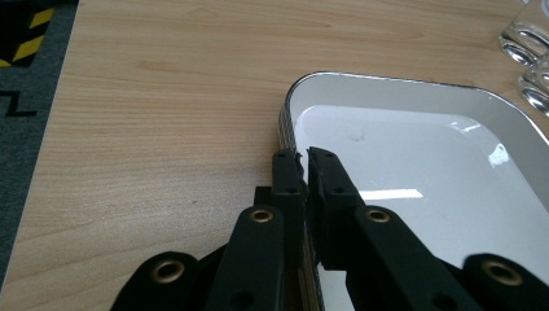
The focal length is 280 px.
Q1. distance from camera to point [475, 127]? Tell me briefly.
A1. 196 millimeters or so.

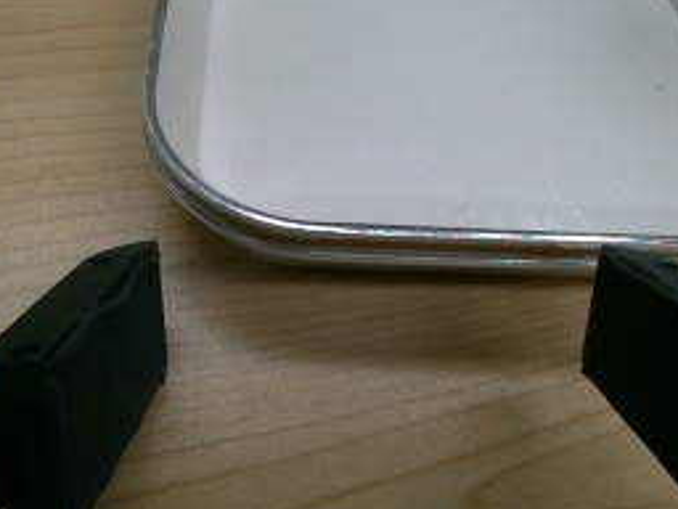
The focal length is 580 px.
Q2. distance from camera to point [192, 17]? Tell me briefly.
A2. 132 millimeters or so.

